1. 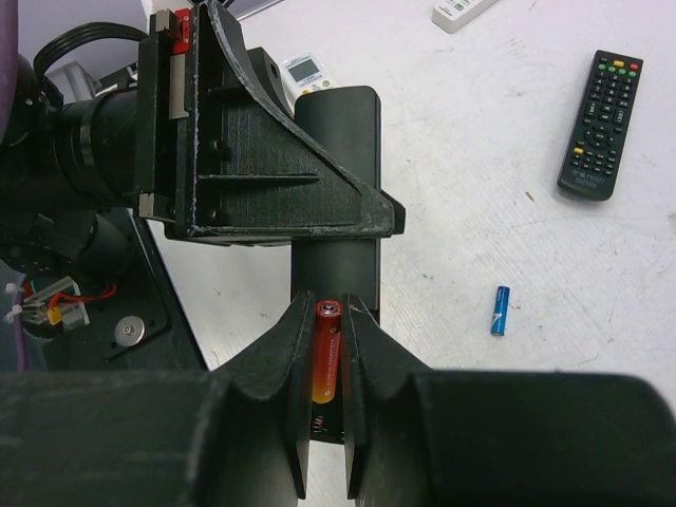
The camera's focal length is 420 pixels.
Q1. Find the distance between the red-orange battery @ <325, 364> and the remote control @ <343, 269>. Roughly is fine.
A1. around 0.04 metres

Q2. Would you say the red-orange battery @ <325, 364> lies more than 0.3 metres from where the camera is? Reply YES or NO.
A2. NO

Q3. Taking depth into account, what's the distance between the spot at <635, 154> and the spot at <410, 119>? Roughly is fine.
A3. around 0.22 metres

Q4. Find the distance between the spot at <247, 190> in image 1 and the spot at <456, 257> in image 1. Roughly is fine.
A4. around 0.26 metres

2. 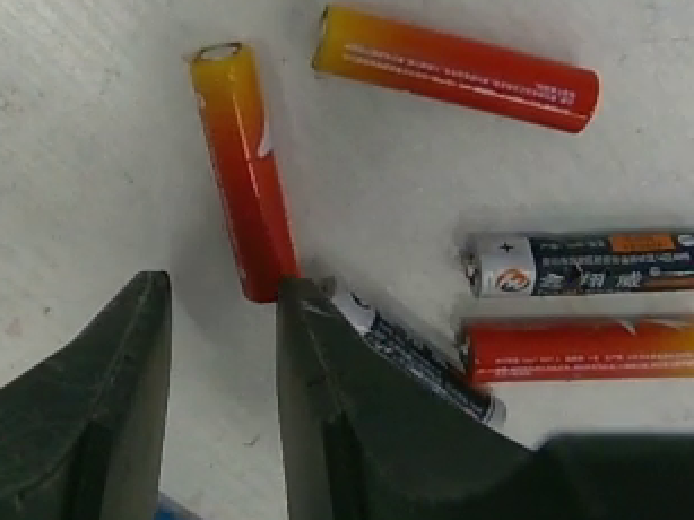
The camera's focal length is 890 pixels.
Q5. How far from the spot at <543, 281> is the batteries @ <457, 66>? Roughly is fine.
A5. around 0.04 metres

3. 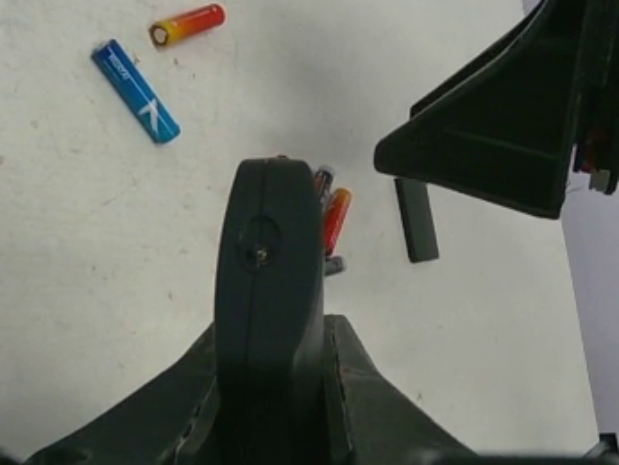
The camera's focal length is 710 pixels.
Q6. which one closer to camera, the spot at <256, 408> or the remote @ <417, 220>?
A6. the spot at <256, 408>

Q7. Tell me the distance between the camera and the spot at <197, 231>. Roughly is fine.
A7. around 0.29 metres

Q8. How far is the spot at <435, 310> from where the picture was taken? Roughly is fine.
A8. around 0.47 metres

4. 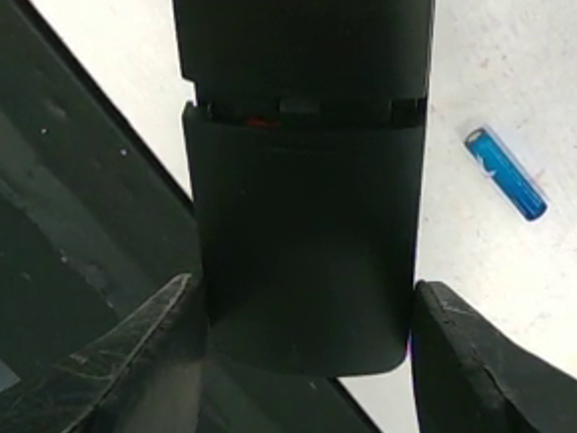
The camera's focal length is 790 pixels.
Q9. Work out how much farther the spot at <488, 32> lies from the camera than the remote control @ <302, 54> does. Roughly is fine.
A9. around 0.18 metres

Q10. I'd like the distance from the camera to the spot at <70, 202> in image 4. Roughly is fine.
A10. around 0.35 metres

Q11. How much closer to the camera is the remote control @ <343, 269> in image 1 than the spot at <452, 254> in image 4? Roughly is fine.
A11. 0.17 metres

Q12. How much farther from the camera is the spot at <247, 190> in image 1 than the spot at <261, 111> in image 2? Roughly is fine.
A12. 0.04 metres

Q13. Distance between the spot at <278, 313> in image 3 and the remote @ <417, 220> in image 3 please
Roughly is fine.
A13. around 0.38 metres

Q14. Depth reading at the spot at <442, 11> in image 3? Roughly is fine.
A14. around 0.59 metres

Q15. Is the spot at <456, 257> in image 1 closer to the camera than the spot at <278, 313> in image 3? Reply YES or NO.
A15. NO

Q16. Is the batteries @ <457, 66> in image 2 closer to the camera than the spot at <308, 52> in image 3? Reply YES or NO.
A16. YES

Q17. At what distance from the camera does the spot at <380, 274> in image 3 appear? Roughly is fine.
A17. around 0.42 metres

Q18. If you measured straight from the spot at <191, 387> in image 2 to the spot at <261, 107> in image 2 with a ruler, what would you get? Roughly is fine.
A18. around 0.06 metres

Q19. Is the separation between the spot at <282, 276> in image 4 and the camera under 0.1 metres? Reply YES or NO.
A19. NO

